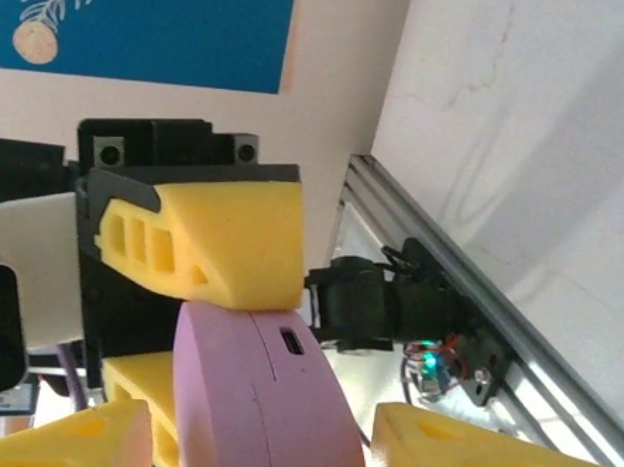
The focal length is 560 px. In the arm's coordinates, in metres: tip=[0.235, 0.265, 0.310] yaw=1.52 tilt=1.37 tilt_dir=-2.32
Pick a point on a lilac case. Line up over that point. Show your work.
Lilac case: at (264, 453)
Where the gripper would land: (262, 425)
Offset right in the image ≈ 0.008 m
Offset up in the image ≈ -0.003 m
Image right, in the arm's axes = (cos(yaw), sin(yaw)) = (cos(1.52), sin(1.52)) = (0.051, 0.999)
Image up, in the arm's axes = (-sin(yaw), cos(yaw)) = (-0.999, 0.051)
Move = offset right × image right + offset up × image up = 0.008 × (0.051, 0.999) + (-0.003) × (-0.999, 0.051) = (0.003, 0.008) m
Goal = tip + move = (0.235, 0.265) + (0.003, 0.008) = (0.238, 0.273) m
Length of the move = √(0.003² + 0.008²) = 0.009 m
Lined up before the move (within 0.02 m)? 0.009 < 0.02, so yes
